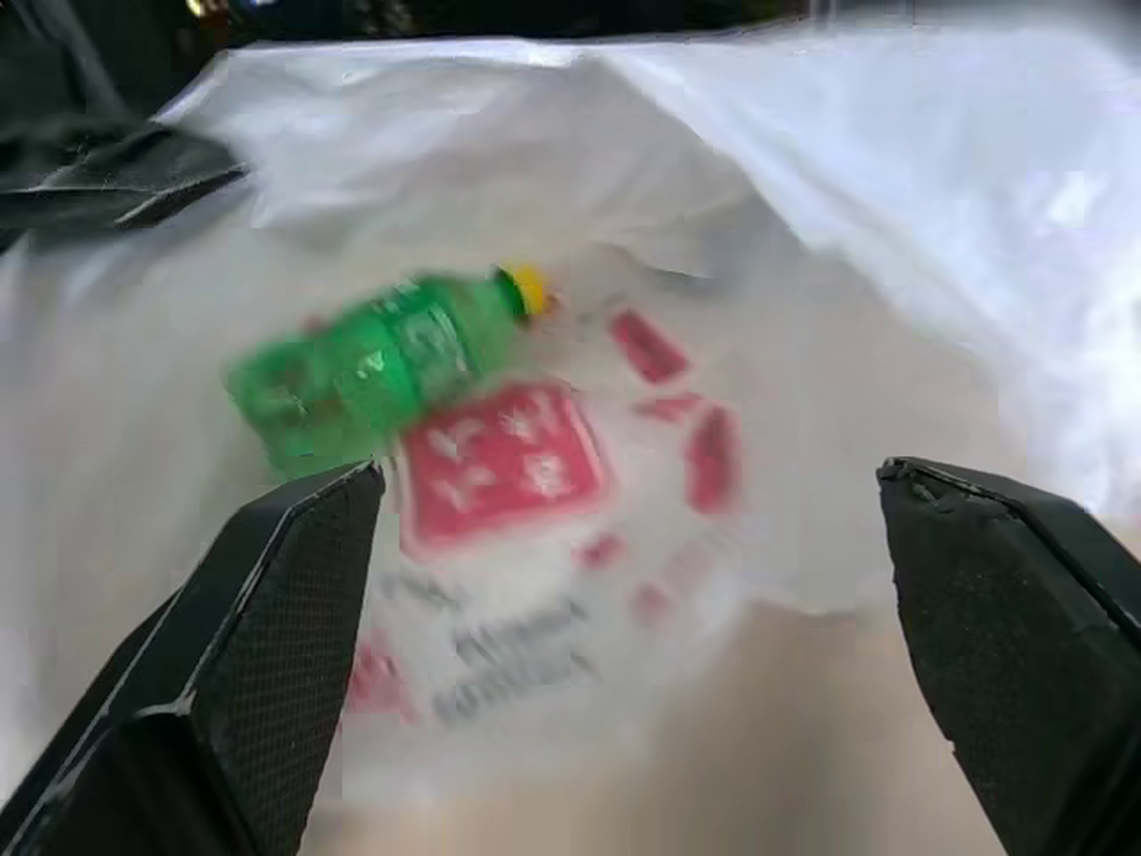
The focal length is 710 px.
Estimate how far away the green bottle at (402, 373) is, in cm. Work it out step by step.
Real size: about 4.9 cm
Edge pixels: (368, 299), (422, 416)
Size in pixels = sqrt((422 - 368)^2 + (416 - 299)^2) = 129 px
Distance = focal length * real size / size in pixels = 710 * 4.9 / 129 = 27.0 cm
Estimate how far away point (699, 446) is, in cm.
28.0
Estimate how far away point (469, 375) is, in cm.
27.3
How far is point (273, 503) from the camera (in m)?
0.079
